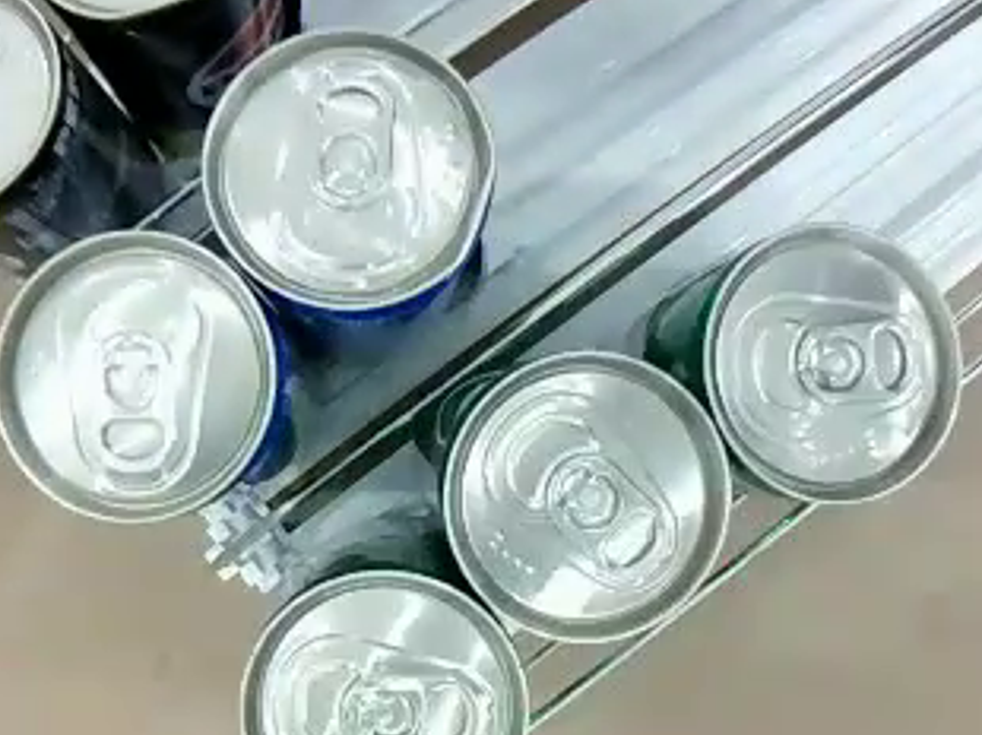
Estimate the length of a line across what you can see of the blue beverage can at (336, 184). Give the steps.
Physical span ≈ 5.2 cm
Edge pixels: (222, 242), (482, 112)
Span in the image = √((482 - 222)² + (242 - 112)²) = 291 px
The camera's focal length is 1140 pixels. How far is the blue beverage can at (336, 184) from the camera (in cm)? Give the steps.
Depth = focal length · physical span / span in the image = 1140 · 5.2 / 291 = 20.4 cm
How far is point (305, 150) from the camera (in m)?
0.194
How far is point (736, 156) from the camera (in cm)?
33.1
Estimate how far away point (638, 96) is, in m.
0.328
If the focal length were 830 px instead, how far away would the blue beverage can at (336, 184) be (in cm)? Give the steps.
Depth = focal length · physical span / span in the image = 830 · 5.2 / 291 = 14.8 cm
